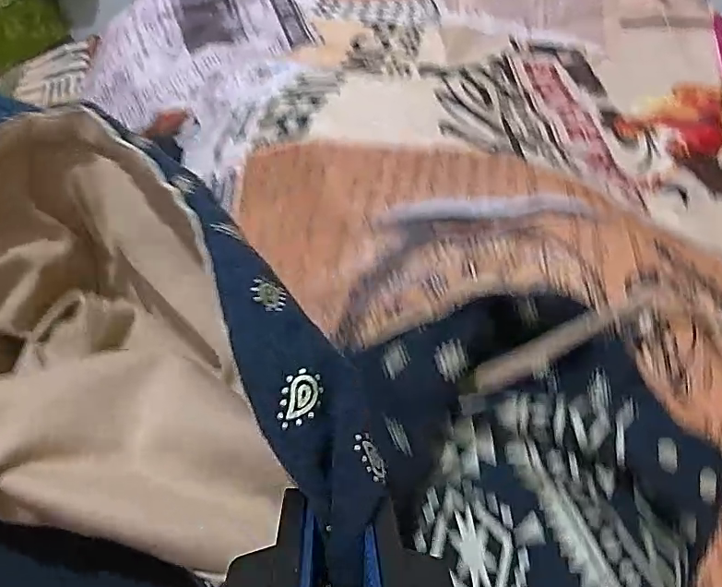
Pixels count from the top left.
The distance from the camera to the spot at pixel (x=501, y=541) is 154 millimeters.
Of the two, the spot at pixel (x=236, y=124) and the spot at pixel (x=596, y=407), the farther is the spot at pixel (x=236, y=124).
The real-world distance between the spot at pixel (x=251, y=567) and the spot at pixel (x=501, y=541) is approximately 97 millimeters.
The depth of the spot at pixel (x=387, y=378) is 188 millimeters.
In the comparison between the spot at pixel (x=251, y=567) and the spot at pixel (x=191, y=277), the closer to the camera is the spot at pixel (x=251, y=567).
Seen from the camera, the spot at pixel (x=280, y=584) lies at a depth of 79 millimeters.
